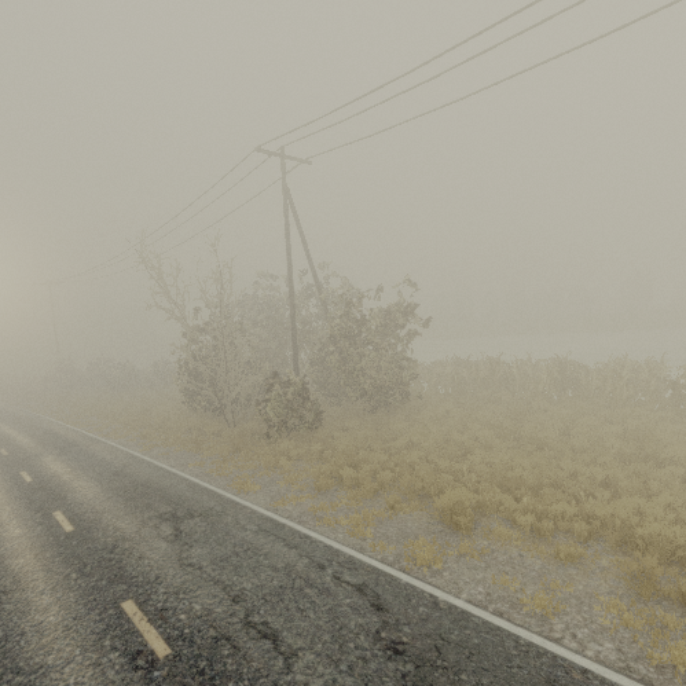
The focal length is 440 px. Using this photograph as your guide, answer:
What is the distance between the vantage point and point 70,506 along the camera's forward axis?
37.3 feet

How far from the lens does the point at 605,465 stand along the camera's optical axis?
36.3 ft

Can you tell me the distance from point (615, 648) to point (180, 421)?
1942 centimetres

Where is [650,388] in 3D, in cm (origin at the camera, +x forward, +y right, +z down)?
(1678, 1102, 174)

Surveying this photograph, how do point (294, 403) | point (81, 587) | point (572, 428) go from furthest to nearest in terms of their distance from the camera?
1. point (294, 403)
2. point (572, 428)
3. point (81, 587)

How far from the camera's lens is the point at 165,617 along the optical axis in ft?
21.2

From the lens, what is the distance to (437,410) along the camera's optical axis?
18.0 meters

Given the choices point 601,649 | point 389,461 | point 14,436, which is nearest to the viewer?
point 601,649

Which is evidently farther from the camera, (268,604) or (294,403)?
(294,403)

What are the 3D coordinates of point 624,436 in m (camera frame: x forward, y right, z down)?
(13.60, 8.26, 2.84)

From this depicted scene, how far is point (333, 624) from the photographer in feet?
20.1

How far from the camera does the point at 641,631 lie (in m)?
6.00

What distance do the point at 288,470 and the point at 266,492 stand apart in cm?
153

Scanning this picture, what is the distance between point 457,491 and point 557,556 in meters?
2.16

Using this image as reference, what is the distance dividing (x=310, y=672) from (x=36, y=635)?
4491mm

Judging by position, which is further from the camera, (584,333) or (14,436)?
(584,333)

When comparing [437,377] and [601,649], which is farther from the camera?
[437,377]

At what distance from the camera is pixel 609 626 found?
20.1 feet

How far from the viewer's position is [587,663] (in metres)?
5.33

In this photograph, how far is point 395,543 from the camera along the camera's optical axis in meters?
8.68

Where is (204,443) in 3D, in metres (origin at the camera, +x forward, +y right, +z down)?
(17.62, -5.80, 4.23)

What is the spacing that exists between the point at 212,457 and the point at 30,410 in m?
25.5
